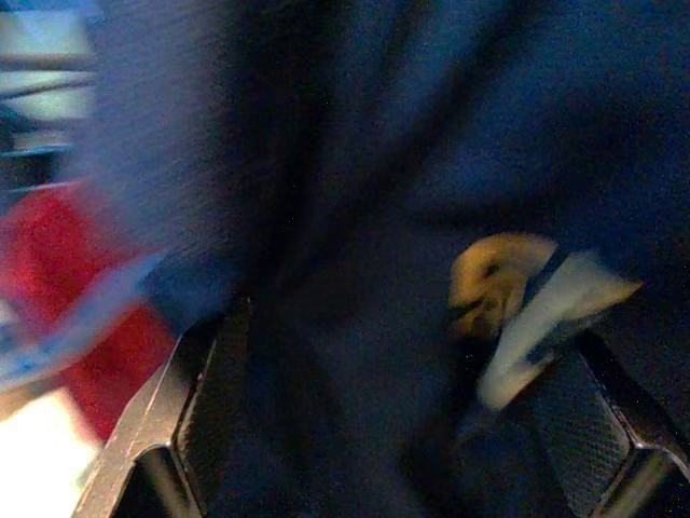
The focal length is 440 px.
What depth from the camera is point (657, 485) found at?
70 millimetres

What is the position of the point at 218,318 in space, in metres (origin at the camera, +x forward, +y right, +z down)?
(0.089, -0.026, 0.015)

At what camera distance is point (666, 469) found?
0.069 meters

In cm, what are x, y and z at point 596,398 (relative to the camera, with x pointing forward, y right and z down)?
(7.9, 4.7, 2.9)

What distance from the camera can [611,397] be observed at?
0.078m

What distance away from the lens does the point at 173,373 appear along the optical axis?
78 millimetres

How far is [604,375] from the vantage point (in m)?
0.082

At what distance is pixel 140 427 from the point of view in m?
0.069

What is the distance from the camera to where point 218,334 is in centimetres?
8.6

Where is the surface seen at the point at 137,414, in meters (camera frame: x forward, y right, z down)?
(0.072, -0.034, 0.029)

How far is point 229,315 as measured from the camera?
0.295ft

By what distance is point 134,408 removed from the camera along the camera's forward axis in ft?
0.243
